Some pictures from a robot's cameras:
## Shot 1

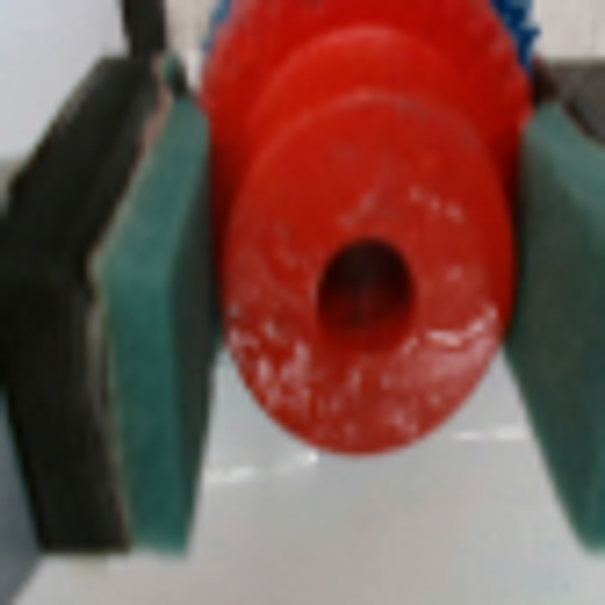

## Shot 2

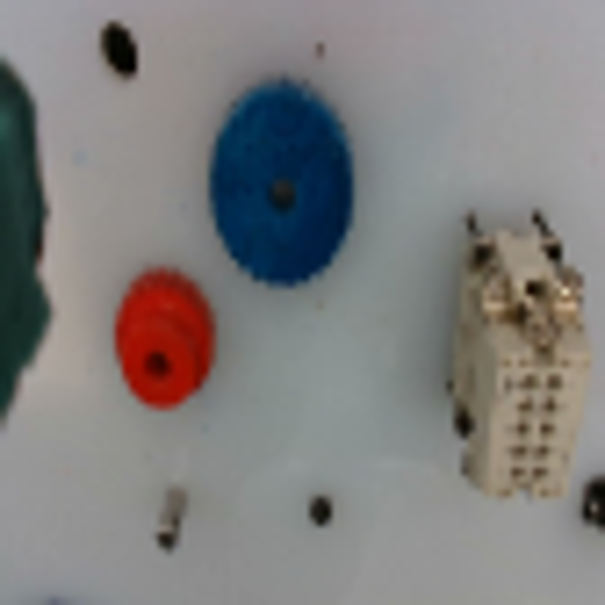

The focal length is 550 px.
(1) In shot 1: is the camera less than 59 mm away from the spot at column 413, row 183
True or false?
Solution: False.
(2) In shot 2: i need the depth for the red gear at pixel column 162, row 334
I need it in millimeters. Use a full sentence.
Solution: Looking through the camera, the red gear at pixel column 162, row 334 is about 286 mm away.
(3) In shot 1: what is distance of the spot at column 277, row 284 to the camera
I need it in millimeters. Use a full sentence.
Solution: Looking through the camera, the spot at column 277, row 284 is about 88 mm away.
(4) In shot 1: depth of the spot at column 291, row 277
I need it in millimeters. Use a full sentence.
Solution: The distance between the lens and the spot at column 291, row 277 is 88 mm.
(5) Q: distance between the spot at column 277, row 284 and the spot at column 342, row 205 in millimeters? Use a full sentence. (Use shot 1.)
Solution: The spot at column 277, row 284 and the spot at column 342, row 205 sit about 17 mm from each other.
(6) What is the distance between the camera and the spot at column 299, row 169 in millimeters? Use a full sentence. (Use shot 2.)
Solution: The spot at column 299, row 169 is at a depth of 260 mm.
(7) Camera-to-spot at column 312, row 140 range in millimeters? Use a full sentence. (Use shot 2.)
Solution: The spot at column 312, row 140 is at a depth of 258 mm.
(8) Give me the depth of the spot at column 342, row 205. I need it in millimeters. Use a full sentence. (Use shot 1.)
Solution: The spot at column 342, row 205 appears at a camera distance of 85 mm.
